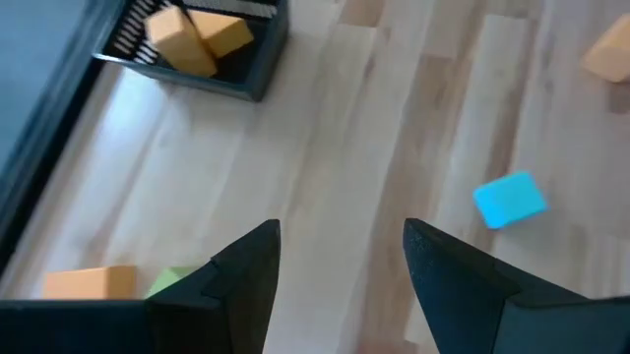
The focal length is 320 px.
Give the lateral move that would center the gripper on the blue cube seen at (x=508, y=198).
Approximately 11.8 cm to the right.

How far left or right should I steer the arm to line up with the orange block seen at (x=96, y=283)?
Looks like 18.7 cm to the left.

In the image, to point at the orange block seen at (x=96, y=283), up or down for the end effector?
Needs to go down.

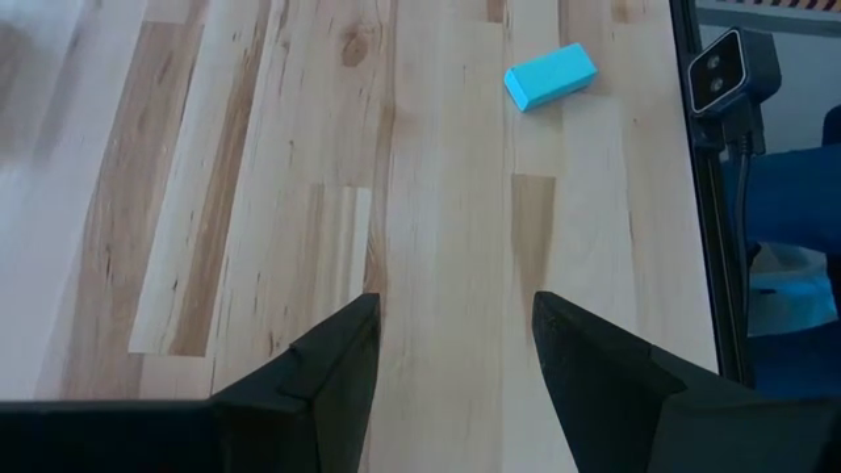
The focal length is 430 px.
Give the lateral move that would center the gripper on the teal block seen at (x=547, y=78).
Approximately 7.7 cm to the right.

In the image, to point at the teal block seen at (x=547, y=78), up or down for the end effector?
Needs to go up.

